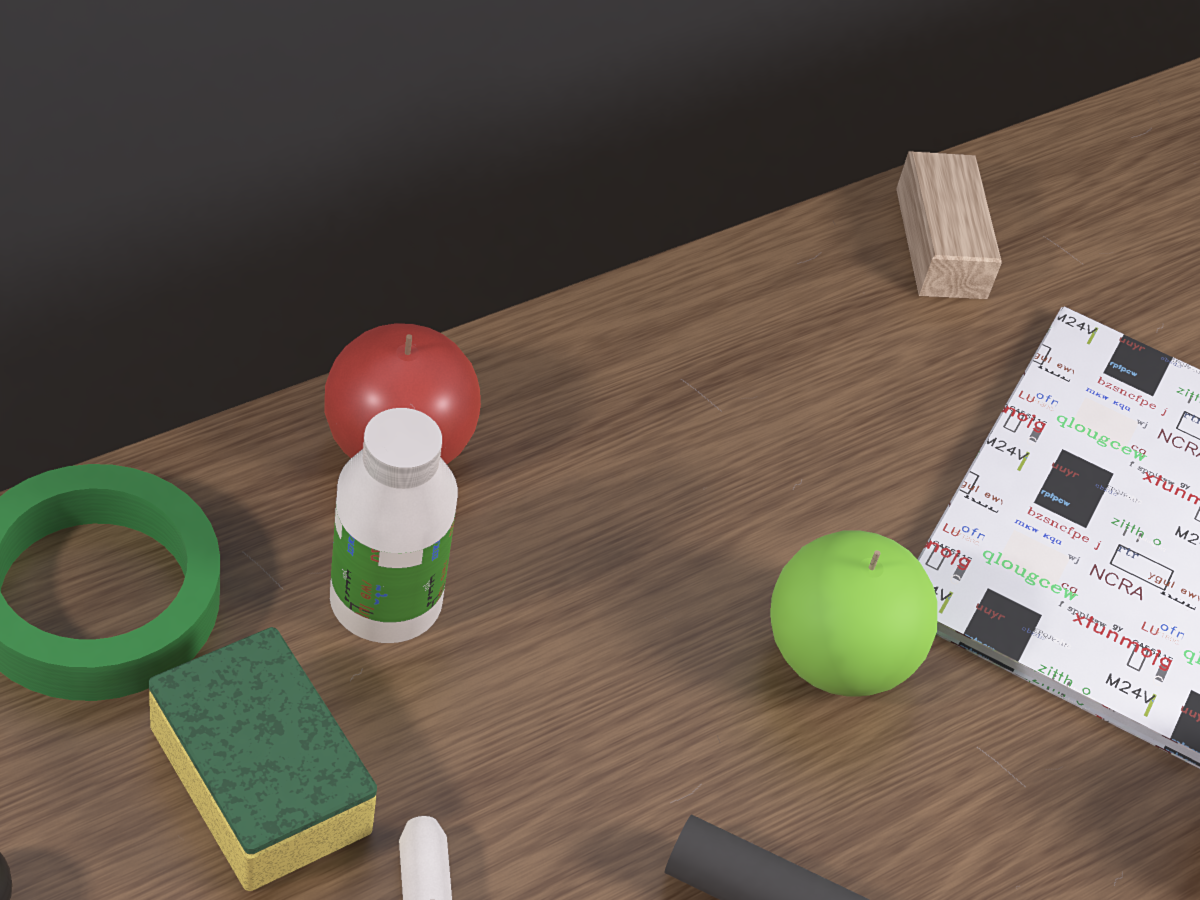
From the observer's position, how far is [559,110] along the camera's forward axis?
141.0 cm

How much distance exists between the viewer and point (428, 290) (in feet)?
4.83

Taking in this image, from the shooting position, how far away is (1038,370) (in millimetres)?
1053

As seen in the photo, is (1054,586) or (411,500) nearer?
(411,500)

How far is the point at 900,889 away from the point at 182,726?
289 millimetres

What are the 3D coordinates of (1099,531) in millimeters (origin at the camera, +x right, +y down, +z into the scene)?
(226, 37, 994)

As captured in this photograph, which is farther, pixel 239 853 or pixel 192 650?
pixel 192 650

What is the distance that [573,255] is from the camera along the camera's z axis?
5.040 feet

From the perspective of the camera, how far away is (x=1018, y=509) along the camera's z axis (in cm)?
99.5

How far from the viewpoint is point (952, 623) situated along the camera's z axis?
0.95 meters

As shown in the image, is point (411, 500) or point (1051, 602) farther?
point (1051, 602)

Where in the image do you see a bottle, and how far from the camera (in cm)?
(393, 529), 85.6 cm

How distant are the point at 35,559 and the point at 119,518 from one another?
3.9cm

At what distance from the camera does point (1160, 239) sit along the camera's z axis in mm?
1139

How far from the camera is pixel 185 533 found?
2.969 feet

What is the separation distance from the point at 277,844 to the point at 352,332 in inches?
26.89

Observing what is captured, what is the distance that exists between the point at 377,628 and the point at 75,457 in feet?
1.80

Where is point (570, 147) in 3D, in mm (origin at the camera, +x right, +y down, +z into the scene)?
(-19, -199, 1445)

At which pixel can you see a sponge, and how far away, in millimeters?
(261, 757), 830 millimeters
